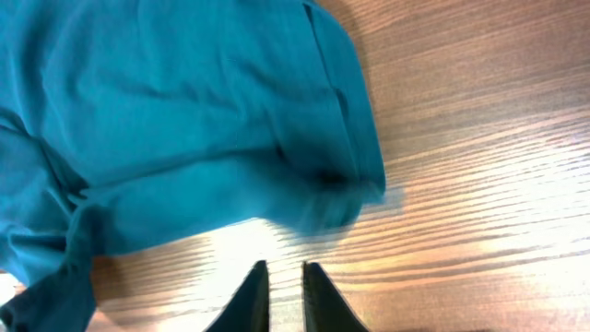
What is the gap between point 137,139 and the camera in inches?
13.36

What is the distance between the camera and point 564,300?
29.9cm

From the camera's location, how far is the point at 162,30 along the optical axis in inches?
11.62

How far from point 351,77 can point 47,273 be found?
0.477 m

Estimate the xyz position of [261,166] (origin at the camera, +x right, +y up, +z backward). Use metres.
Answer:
(-0.032, -0.001, -0.316)

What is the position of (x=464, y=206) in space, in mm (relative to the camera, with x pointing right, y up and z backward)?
(169, -40, -292)

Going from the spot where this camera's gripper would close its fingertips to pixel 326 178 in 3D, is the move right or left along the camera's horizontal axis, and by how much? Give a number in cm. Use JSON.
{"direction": "right", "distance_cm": 3.6}

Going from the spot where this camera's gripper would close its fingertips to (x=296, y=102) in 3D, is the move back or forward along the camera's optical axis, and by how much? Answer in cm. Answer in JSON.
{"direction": "forward", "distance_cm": 19.5}

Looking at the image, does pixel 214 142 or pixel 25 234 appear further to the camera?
pixel 25 234

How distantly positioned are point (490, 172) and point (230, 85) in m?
0.262

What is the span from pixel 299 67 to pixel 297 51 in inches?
0.59

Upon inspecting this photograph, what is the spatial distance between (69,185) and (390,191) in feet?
1.281

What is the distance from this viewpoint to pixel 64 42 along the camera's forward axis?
322mm

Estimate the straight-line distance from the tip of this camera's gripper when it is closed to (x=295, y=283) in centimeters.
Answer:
28.7

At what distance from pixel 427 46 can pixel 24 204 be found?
509 millimetres

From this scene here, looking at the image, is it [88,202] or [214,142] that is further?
[88,202]

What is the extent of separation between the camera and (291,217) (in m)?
0.330

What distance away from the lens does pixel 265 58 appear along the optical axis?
285 mm

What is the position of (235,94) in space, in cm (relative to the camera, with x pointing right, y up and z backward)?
(-5.7, 7.1, -29.9)

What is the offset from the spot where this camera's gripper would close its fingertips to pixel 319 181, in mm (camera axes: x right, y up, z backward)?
(29, 18, -219)

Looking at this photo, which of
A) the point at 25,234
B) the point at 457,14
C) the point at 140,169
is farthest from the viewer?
the point at 25,234

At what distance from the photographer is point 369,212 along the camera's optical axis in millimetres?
315

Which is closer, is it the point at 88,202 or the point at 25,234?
the point at 88,202

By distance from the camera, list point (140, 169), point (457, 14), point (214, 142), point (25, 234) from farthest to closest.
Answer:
point (25, 234) → point (140, 169) → point (214, 142) → point (457, 14)

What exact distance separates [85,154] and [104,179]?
0.037 m

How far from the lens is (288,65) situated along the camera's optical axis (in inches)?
11.18

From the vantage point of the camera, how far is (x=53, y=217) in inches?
15.31
